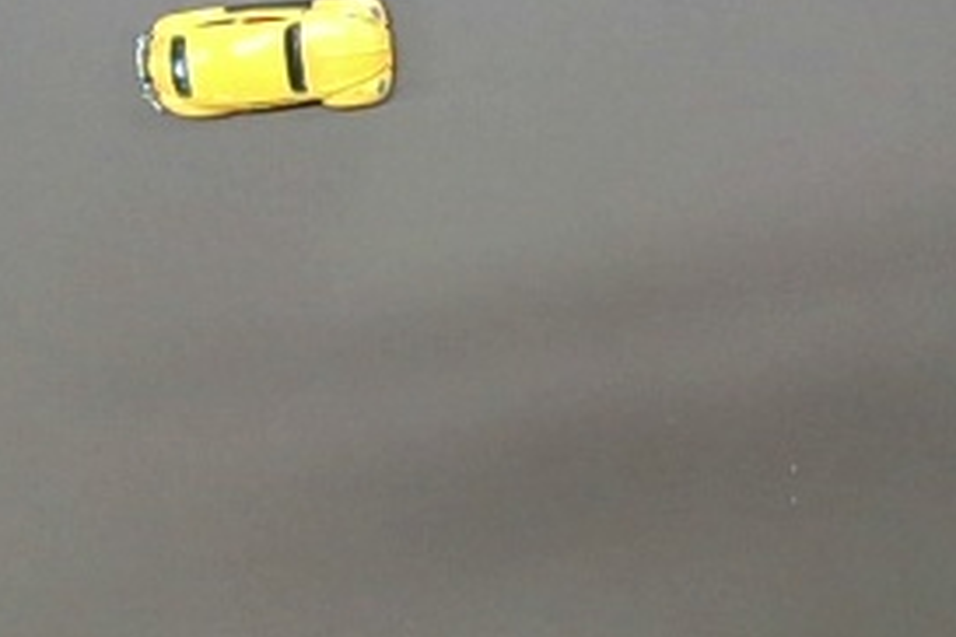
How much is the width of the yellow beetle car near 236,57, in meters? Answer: Somewhere near 0.04m.
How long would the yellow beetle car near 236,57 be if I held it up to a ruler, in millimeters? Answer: 109mm.
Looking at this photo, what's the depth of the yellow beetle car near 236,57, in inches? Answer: I'd say 22in.
